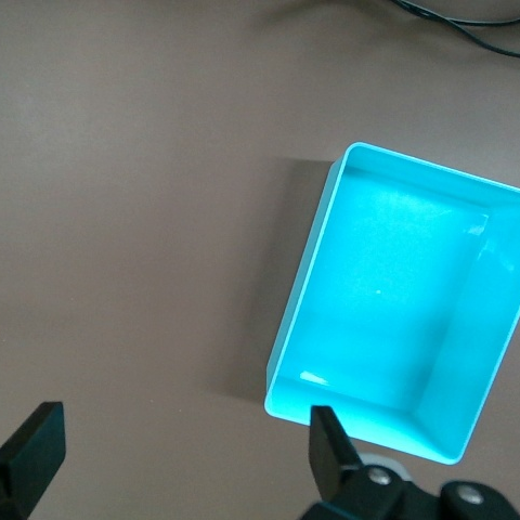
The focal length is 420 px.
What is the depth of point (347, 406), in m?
0.55
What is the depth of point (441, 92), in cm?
52.4
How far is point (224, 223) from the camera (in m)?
0.56
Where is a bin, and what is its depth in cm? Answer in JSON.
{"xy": [297, 294], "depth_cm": 49.8}
